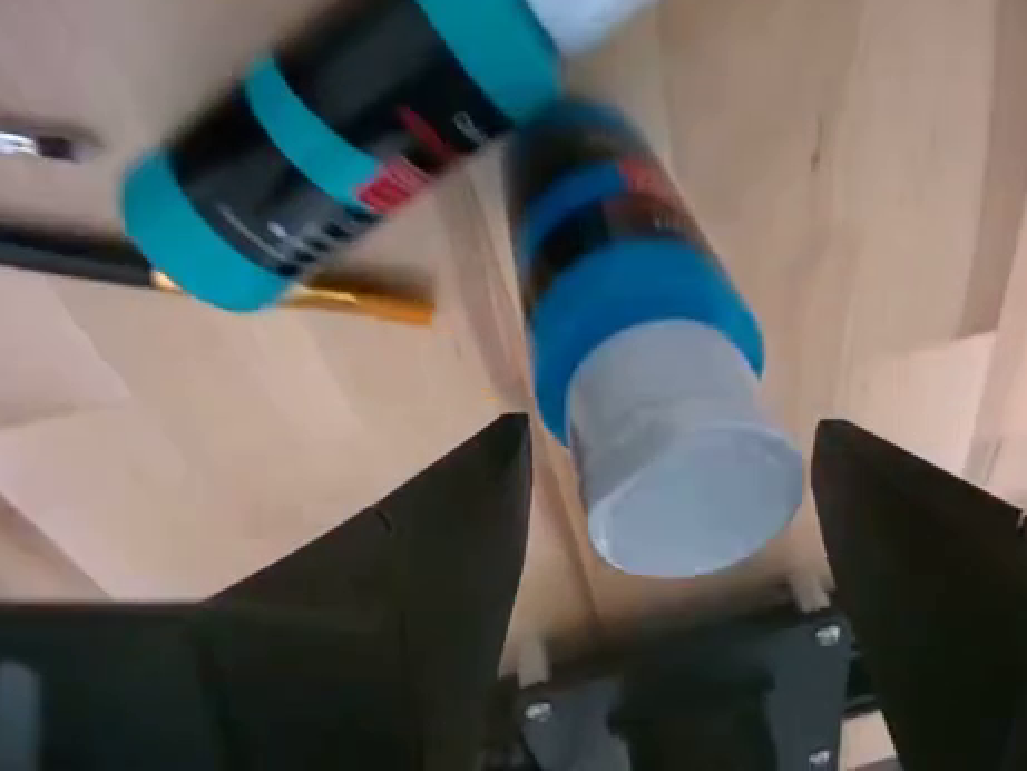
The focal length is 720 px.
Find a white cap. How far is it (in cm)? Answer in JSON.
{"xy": [691, 469], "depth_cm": 8.0}
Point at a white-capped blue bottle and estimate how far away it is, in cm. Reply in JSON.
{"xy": [424, 67], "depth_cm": 11.6}
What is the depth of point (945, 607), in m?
0.072
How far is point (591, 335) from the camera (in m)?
0.093
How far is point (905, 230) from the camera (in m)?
0.187
